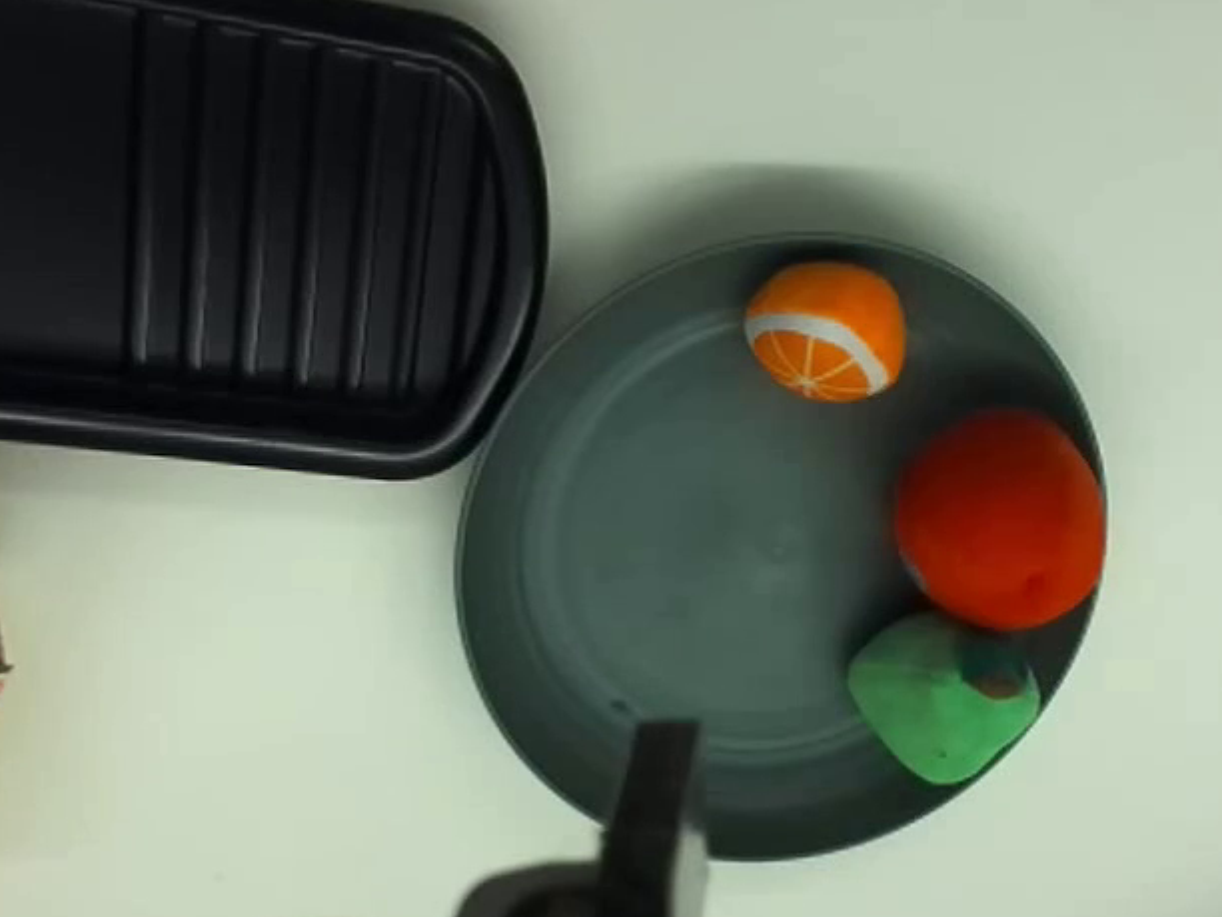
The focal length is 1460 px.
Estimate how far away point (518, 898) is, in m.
0.118
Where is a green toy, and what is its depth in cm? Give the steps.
Location: (941, 696)
Edge pixels: (884, 627), (1007, 750)
Span in the image = √((1007 - 884)² + (750 - 627)²) = 174 px
Real span ≈ 6.7 cm
Distance = focal length · real span / span in the image = 1460 · 6.7 / 174 = 56.2 cm
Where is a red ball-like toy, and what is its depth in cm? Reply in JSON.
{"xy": [1001, 522], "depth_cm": 51.4}
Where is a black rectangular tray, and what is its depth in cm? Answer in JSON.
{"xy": [104, 178], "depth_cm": 46.8}
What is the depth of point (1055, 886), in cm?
67.4
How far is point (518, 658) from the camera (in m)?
0.546
